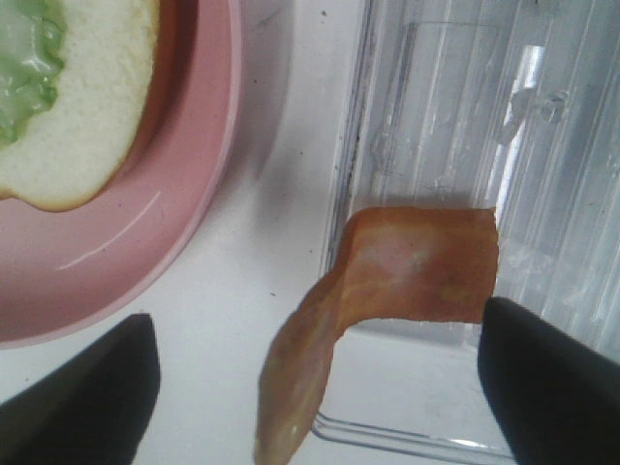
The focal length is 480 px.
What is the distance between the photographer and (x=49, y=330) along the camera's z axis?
0.166m

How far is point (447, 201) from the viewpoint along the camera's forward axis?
17.3 centimetres

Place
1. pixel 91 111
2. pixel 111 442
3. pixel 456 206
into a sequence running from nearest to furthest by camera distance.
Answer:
pixel 111 442 < pixel 91 111 < pixel 456 206

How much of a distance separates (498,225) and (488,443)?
9.3 cm

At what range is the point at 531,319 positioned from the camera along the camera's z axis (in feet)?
0.343

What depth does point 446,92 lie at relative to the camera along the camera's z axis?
163mm

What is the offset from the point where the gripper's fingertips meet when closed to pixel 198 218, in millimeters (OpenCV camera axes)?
(-35, -30, 29)

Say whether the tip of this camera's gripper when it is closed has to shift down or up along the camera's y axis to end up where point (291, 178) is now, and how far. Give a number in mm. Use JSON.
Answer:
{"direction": "up", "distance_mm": 45}

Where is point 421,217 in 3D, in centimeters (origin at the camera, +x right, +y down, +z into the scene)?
(3.9, 0.1, 17.1)

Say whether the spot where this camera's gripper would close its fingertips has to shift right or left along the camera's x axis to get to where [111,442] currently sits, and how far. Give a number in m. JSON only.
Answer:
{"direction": "left", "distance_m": 0.039}

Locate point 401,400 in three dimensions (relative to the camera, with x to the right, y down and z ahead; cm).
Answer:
(3.7, 7.5, 19.7)

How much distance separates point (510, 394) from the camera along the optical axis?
10.5 centimetres

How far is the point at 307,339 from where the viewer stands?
11.0 cm

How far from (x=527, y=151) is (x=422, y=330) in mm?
76

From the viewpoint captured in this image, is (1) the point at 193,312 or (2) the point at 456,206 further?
(1) the point at 193,312

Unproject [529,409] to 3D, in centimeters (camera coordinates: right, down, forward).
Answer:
(4.4, 3.9, 9.7)

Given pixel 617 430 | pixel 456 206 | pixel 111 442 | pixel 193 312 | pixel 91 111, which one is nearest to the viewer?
pixel 617 430

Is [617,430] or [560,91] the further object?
[560,91]

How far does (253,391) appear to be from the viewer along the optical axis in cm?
20.2

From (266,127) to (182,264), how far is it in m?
0.063

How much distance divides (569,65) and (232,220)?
4.95 inches

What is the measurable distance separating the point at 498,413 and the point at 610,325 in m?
0.098

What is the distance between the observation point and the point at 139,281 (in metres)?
0.158

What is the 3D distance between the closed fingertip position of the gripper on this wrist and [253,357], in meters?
0.085

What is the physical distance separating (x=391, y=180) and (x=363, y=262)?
0.101 ft

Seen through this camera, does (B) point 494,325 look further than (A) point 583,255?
No

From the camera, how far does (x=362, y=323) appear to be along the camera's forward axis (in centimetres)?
19.0
